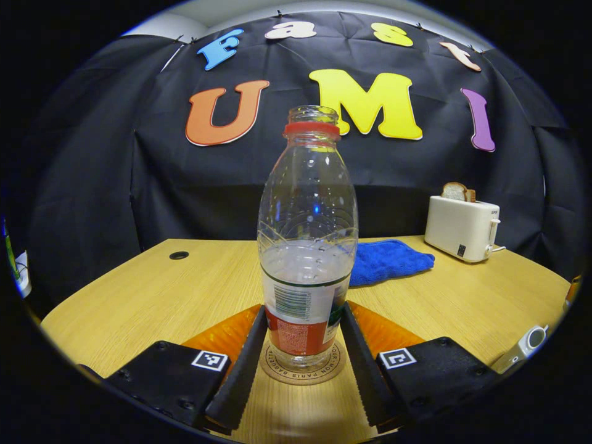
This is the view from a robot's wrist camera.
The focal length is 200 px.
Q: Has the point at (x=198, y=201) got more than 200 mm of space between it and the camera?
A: Yes.
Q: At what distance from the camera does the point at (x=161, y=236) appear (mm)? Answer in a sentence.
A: It's about 603 mm away.
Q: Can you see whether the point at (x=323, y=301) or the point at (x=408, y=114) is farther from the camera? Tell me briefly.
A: The point at (x=408, y=114).
